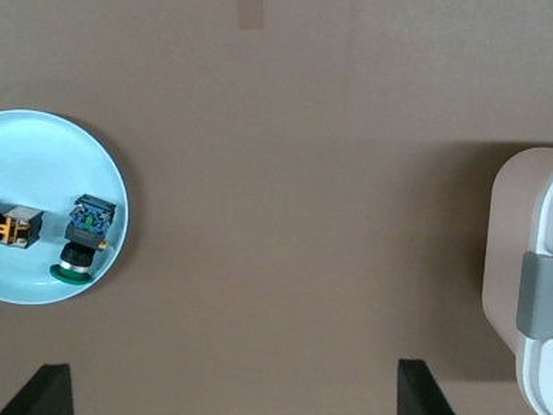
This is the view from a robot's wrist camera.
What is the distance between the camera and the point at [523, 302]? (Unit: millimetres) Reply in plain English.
The camera is 423 millimetres from the point at [523, 302].

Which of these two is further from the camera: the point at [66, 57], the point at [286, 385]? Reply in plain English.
The point at [286, 385] is further.

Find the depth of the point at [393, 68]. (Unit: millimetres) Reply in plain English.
518 millimetres or so.

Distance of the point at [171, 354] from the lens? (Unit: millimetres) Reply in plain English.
569 millimetres or so.

